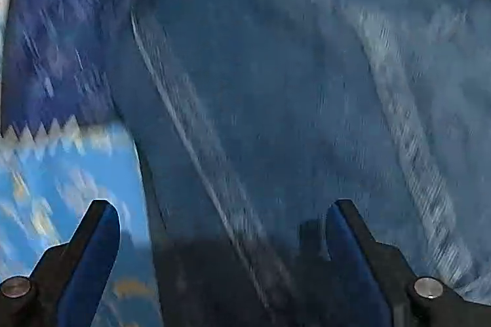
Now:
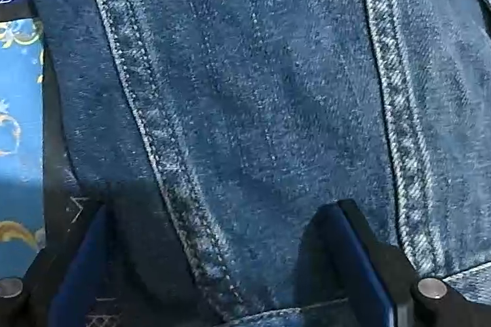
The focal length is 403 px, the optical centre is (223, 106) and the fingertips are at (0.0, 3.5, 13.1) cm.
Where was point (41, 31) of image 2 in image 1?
[130, 132]
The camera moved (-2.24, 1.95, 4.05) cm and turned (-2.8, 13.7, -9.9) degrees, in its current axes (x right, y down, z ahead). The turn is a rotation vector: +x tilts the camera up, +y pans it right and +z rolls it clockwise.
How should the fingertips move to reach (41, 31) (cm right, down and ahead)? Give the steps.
In image 1: (130, 132)
Lens distortion: too large to triangulate
Depth by eye ≈ 13.8 cm
Right of the camera ≈ -6.8 cm
Down from the camera ≈ -2.8 cm
Offset = (right, down, depth) - fingertips = (-6.8, -2.8, 13.8) - (0.0, 3.5, 13.1) = (-6.8, -6.3, 0.7) cm
Between the fingers? no
